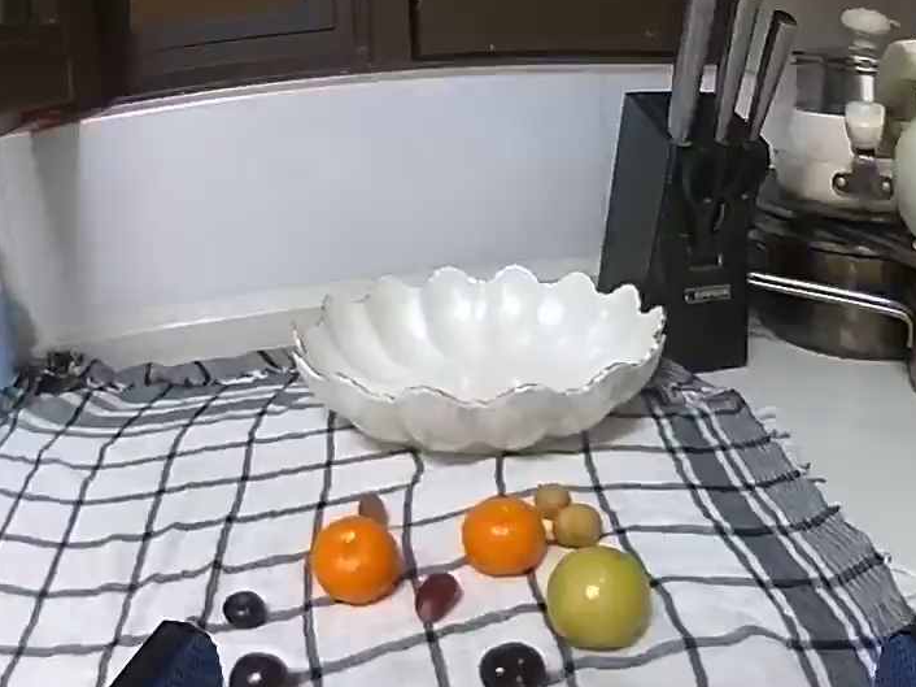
which way must the green-yellow fruit near 598,598 travel sideways to end up centred in the photo?
left
Does the green-yellow fruit near 598,598 come in narrower than 2.7 cm?
nope
If the white bowl near 461,364 stays put, does the green-yellow fruit near 598,598 need a nudge closer to the camera or farther from the camera to meet it?
farther
